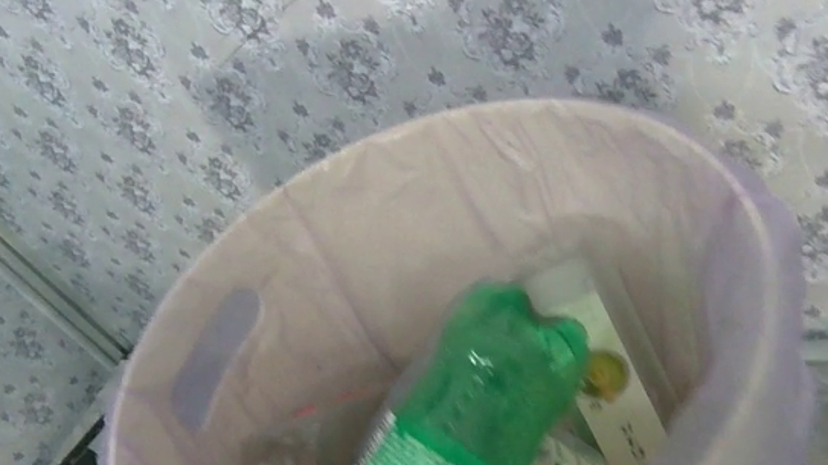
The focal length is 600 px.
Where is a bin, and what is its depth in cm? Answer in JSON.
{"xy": [208, 369], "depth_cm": 30.7}
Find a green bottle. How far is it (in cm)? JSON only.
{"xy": [459, 453], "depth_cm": 21.6}
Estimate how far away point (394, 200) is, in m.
0.36
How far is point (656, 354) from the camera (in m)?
0.35
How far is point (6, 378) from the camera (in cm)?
73.8
